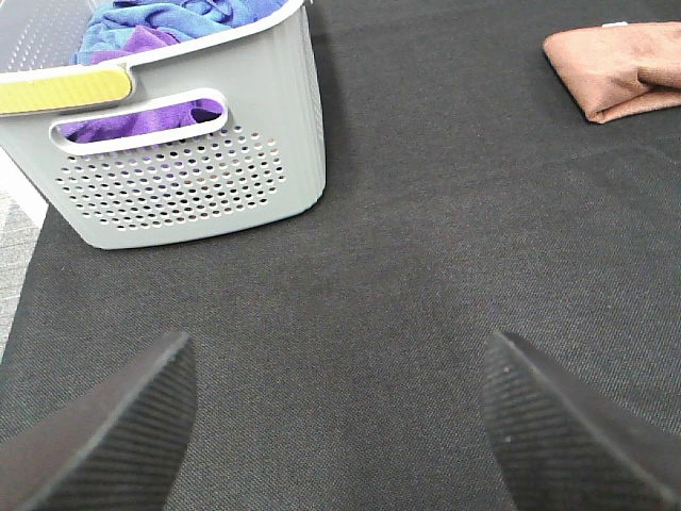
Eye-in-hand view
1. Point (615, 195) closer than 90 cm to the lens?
Yes
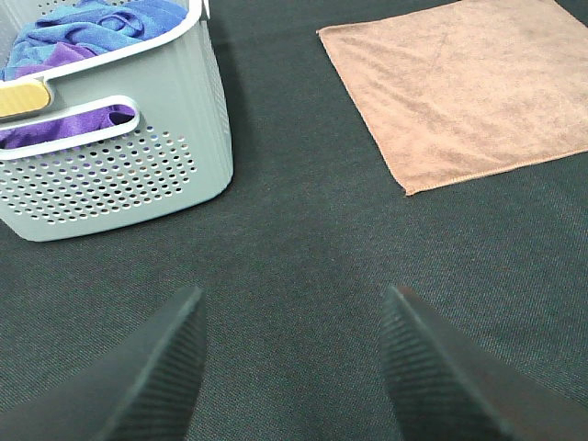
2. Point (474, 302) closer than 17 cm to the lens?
No
